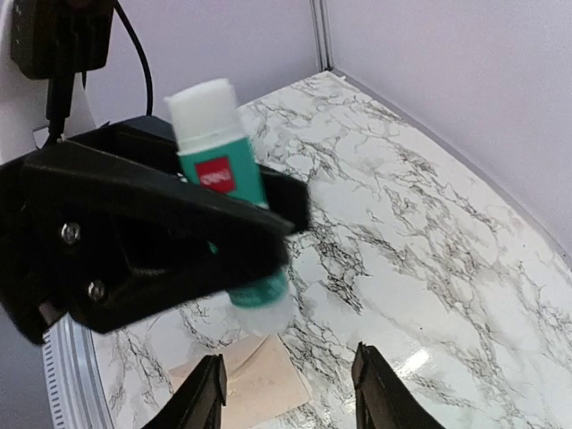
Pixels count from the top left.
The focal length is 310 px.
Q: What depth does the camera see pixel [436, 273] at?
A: Approximately 38 cm.
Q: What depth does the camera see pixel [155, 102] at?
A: Approximately 65 cm.
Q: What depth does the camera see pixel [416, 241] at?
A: Approximately 42 cm.
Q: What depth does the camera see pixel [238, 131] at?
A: Approximately 8 cm.
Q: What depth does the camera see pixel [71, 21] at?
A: Approximately 7 cm.
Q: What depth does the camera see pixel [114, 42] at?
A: Approximately 51 cm.
